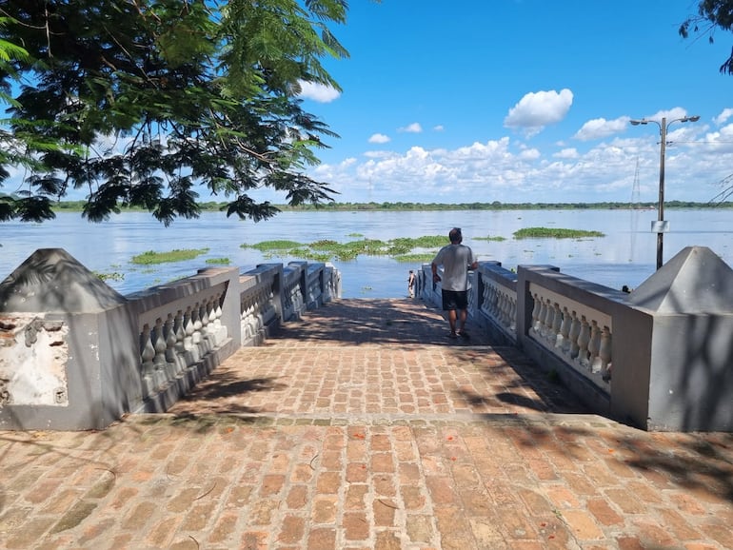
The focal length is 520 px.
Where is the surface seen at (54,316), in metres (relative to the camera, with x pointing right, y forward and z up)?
(-2.30, 3.85, -0.31)

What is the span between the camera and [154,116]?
17.5 feet

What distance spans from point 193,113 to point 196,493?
12.4ft

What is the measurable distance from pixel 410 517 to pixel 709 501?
1.69 meters

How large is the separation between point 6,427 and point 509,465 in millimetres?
3687

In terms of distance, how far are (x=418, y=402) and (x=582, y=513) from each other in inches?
88.4

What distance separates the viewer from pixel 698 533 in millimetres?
2621

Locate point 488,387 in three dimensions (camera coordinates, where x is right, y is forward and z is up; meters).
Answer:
(1.26, 5.40, -1.17)

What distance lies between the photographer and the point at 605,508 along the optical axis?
284 cm

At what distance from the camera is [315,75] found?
3.54 metres

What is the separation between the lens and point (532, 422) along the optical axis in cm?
395

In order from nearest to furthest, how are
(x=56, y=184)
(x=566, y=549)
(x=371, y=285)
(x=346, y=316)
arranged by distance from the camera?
(x=566, y=549) < (x=56, y=184) < (x=346, y=316) < (x=371, y=285)

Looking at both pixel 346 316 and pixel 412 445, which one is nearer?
pixel 412 445

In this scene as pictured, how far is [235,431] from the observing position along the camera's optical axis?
3.87 meters

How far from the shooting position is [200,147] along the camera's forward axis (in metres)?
7.10

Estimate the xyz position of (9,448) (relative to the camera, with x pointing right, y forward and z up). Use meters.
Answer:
(-2.49, 3.64, -1.21)

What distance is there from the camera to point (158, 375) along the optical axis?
4.91 metres

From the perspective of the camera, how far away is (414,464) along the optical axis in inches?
132

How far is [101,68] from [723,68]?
882cm

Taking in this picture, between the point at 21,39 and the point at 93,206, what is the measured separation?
3.83 m

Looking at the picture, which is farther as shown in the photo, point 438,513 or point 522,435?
point 522,435

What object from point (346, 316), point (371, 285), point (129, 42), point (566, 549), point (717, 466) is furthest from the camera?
point (371, 285)

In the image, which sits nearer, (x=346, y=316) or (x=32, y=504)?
(x=32, y=504)
